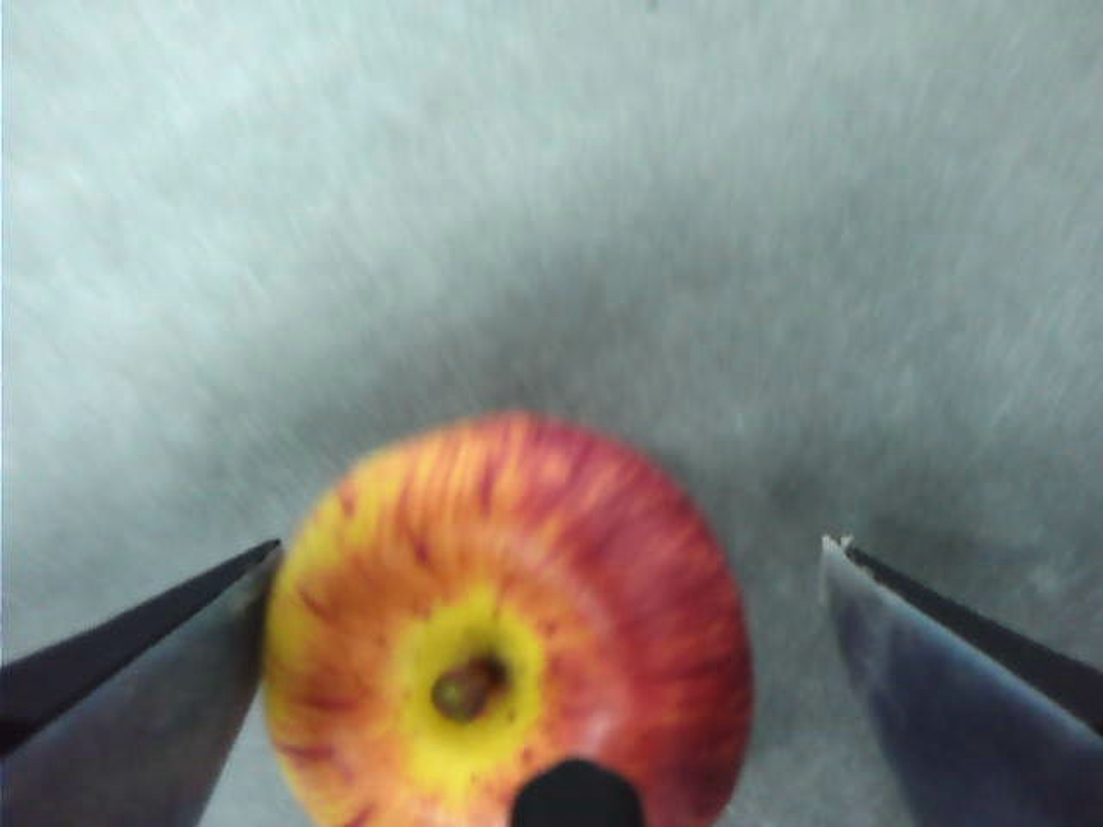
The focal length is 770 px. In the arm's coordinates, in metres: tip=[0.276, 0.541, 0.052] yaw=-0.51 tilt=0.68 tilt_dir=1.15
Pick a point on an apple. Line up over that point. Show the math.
Apple: pixel (517, 638)
Where the gripper would land: (564, 561)
Gap right in the image ≈ -0.004 m
Gap up in the image ≈ -0.014 m
Image right, in the arm's axes = (cos(yaw), sin(yaw)) = (cos(-0.51), sin(-0.51)) = (0.873, -0.488)
Image up, in the arm's axes = (-sin(yaw), cos(yaw)) = (0.488, 0.873)
Move = gap right × image right + gap up × image up = -0.004 × (0.873, -0.488) + (-0.014) × (0.488, 0.873) = (-0.010, -0.010) m
Goal = tip + move = (0.276, 0.541) + (-0.010, -0.010) = (0.266, 0.531) m
Length of the move = √((-0.010)² + (-0.010)²) = 0.014 m
Lined up already (within 0.02 m)? 0.014 < 0.02, so yes
